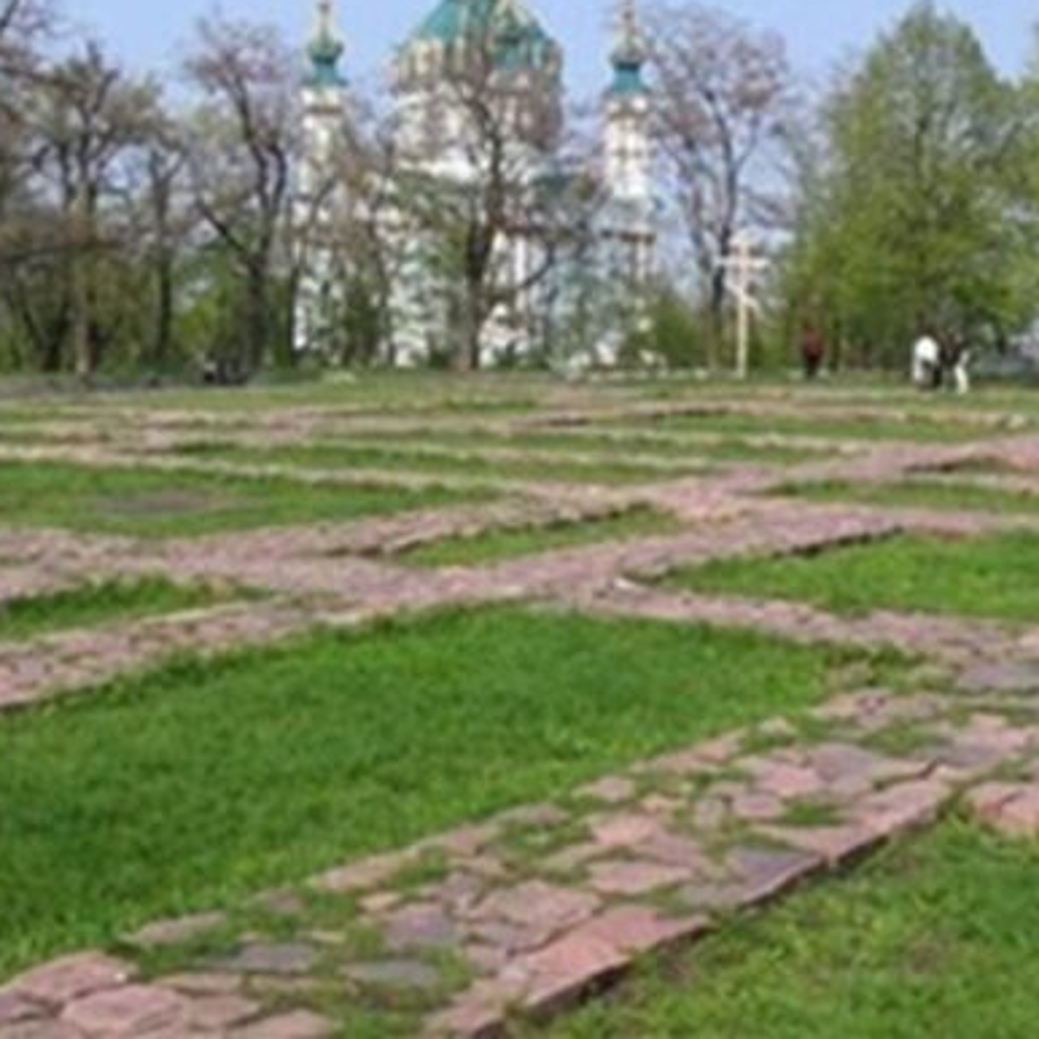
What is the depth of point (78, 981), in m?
3.62
